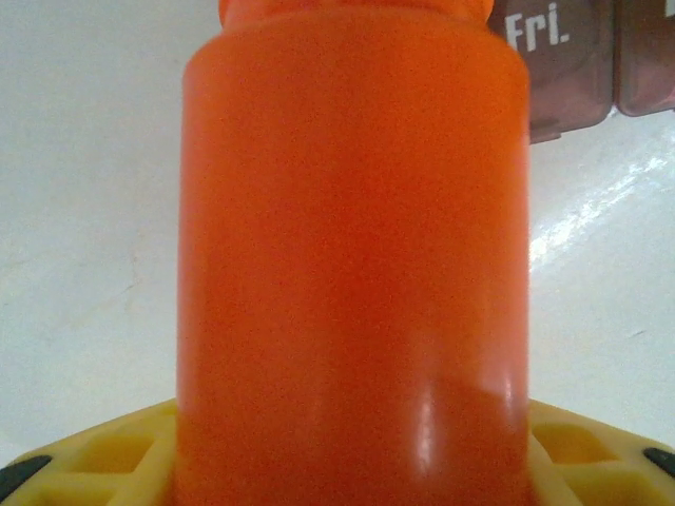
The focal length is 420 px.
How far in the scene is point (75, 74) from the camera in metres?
0.121

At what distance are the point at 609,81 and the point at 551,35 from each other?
1.4cm

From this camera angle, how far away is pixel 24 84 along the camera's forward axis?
12.6 centimetres

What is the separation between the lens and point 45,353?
0.187 meters

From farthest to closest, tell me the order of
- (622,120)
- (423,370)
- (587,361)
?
(587,361)
(622,120)
(423,370)

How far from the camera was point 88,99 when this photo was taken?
12.4cm

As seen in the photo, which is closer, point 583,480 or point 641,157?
point 583,480

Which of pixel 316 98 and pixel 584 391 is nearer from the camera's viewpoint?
pixel 316 98

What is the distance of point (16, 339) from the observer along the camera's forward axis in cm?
18.7

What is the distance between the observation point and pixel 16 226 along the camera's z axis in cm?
15.4

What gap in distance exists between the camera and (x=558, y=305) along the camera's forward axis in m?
0.124

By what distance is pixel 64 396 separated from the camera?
201 mm

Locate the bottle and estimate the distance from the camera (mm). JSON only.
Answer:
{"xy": [348, 264], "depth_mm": 52}

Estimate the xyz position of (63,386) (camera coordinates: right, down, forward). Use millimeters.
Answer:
(-132, 64, 197)

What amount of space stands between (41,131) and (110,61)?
0.037 meters

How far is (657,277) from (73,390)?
23.9cm

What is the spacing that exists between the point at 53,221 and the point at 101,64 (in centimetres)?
6.4

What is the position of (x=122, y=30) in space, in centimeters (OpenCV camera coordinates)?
(-5.9, -6.1, 11.2)
